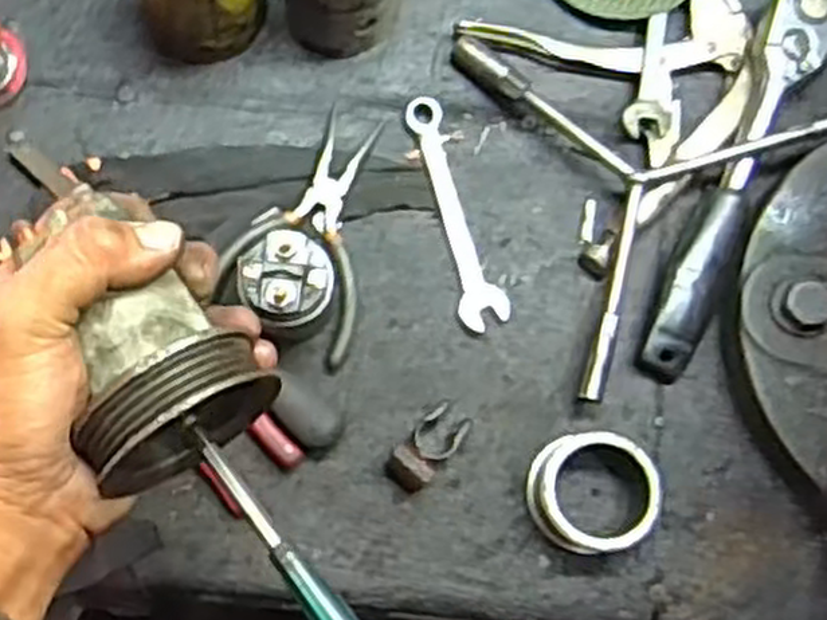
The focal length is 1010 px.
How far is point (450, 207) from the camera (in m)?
0.58
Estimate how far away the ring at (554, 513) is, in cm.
53.6
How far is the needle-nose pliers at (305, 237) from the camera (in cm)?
58.4
